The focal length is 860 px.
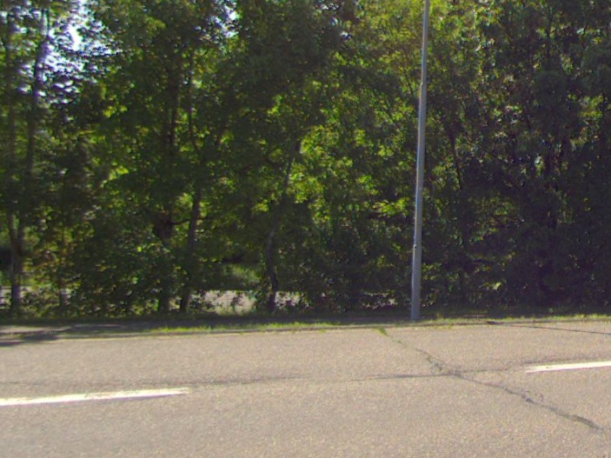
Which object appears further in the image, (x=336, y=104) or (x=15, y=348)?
(x=336, y=104)

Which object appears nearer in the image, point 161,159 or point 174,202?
point 161,159

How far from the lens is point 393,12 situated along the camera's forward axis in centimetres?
2013

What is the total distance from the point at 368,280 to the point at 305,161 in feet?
11.6

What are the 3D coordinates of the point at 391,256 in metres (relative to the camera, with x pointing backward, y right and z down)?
(-19.86, 1.99, 0.61)

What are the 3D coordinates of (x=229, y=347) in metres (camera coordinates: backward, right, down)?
(-9.33, -0.73, 1.17)

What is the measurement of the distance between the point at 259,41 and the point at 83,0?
431 centimetres

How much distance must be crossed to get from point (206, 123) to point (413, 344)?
11312 mm

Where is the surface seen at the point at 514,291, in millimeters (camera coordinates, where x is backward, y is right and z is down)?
(-20848, 5181, 1517)

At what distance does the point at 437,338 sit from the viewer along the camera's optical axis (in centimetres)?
970

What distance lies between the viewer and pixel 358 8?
1813 cm

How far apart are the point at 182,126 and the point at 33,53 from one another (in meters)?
3.11

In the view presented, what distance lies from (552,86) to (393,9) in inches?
185

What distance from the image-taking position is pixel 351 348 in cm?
901

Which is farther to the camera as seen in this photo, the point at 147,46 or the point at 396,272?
the point at 147,46

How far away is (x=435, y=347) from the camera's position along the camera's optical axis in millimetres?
8817

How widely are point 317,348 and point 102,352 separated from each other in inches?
81.6

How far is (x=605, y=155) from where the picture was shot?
59.8ft

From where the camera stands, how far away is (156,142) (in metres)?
19.2

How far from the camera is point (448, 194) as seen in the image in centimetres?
1920

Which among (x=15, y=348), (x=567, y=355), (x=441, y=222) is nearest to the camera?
(x=567, y=355)

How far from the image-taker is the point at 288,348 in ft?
30.0

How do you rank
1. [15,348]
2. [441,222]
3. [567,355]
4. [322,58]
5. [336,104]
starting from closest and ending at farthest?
[567,355], [15,348], [322,58], [441,222], [336,104]
